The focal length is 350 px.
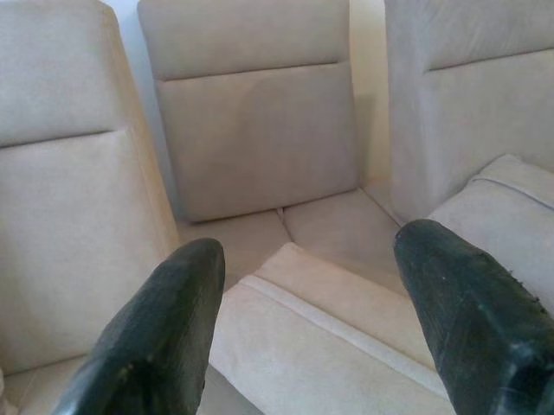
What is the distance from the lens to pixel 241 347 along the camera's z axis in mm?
521

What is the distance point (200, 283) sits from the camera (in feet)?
0.245

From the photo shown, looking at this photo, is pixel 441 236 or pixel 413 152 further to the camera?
pixel 413 152

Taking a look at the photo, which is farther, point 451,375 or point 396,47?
point 396,47

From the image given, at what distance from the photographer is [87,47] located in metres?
0.547

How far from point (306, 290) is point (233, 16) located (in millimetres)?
727

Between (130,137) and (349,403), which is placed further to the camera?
(130,137)

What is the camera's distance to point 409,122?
78.8 centimetres

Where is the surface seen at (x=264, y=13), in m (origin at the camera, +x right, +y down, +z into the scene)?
(-0.030, -0.512, 0.897)

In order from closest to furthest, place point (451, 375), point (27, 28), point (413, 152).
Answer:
point (451, 375) → point (27, 28) → point (413, 152)

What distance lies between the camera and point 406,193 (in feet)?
2.805

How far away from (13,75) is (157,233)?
1.087 feet

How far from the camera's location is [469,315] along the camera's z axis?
0.214ft

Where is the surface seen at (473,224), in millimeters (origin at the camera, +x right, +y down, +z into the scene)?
(372, 28, 649)

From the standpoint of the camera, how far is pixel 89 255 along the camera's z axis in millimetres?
609

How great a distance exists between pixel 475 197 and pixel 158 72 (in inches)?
31.52

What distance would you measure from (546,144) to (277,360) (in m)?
0.784

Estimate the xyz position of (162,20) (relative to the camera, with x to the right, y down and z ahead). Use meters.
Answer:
(-0.284, -0.473, 0.859)

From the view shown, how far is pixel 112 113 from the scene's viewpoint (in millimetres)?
591

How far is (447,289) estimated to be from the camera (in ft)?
0.237

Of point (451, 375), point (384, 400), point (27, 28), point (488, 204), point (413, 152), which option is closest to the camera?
point (451, 375)

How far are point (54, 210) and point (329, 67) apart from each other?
0.772 metres

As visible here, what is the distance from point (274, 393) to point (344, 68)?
0.859m
